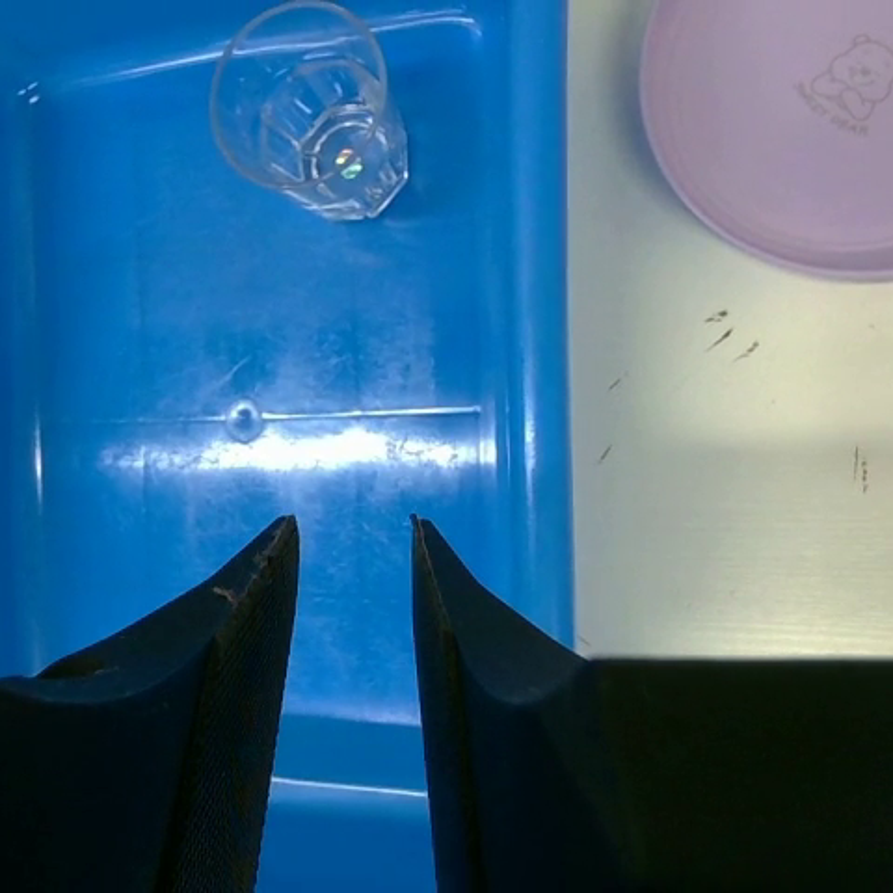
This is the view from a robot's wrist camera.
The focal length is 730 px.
Question: How far to the left or right of where the gripper is pointing is the plastic bin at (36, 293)? Report lengths in centimetres. Tell me briefly.
Answer: Around 21.5 centimeters left.

Question: Exercise: find the lateral displacement from the fingertips to the round pink plastic plate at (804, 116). Report lengths in centimetres. Answer in a sentence.
Answer: It's 20.9 centimeters right.

Question: How far forward is the round pink plastic plate, measured from the fingertips along where the gripper points? Report lengths in centimetres. Tell me briefly.
Answer: Approx. 26.6 centimeters.

Question: I want to know how far the plastic bin is from the camera. Report lengths in centimetres. Answer in a sentence.
Answer: The depth is 46.0 centimeters.

